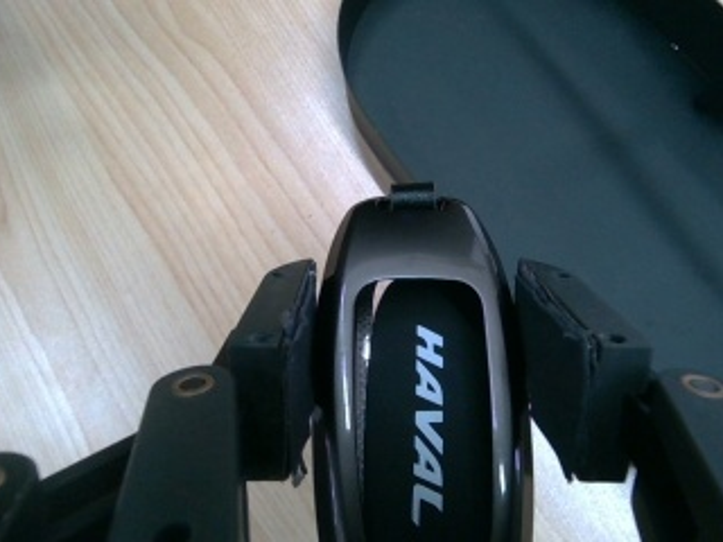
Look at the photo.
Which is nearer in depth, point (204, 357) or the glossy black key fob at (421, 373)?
The glossy black key fob at (421, 373).
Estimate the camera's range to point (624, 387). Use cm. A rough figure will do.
7 centimetres.
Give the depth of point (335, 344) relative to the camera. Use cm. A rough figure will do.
8 centimetres.
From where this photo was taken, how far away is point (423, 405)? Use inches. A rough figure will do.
3 inches.
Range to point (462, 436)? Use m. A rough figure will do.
0.08 metres.
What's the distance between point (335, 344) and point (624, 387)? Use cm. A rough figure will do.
4 centimetres.
